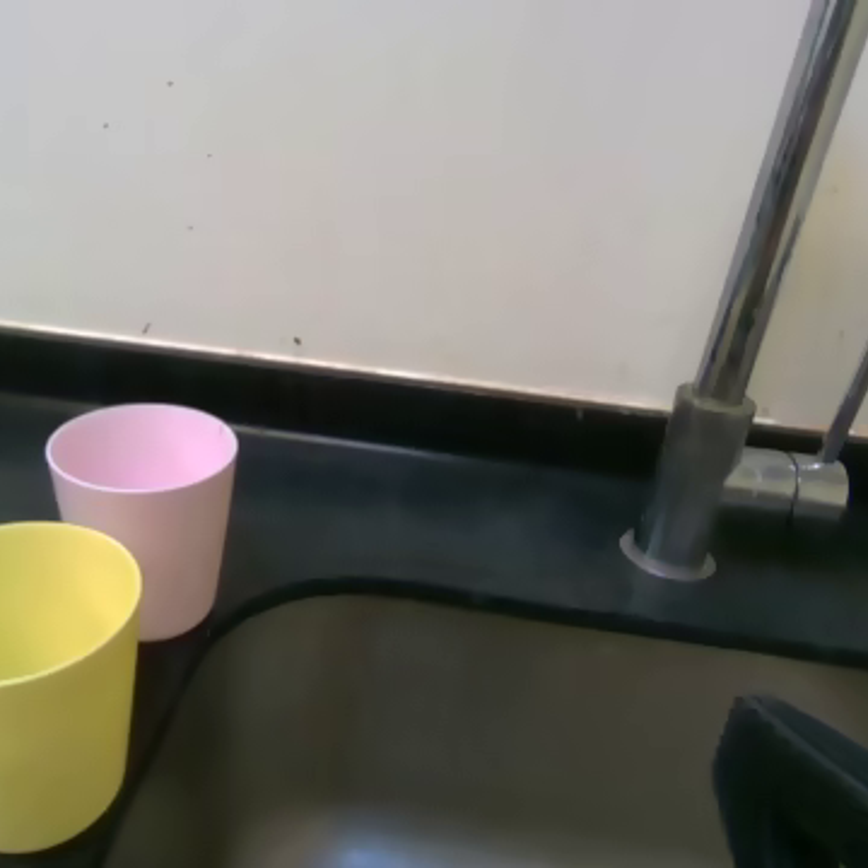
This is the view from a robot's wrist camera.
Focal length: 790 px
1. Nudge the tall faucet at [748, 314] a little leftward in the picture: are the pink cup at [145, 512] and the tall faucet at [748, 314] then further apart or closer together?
closer together
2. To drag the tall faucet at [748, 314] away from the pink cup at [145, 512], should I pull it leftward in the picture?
no
